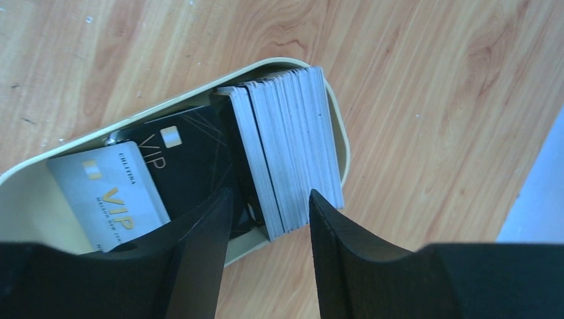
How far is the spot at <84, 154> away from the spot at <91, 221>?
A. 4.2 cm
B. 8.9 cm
A.
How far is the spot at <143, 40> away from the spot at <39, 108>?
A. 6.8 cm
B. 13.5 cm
A.
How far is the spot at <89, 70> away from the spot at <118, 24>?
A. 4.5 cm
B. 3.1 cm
B.
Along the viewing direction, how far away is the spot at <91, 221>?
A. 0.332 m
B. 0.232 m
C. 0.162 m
C.
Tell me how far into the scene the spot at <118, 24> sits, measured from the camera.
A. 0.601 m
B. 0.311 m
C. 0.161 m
C.
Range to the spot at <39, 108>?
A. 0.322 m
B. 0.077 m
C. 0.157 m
C.
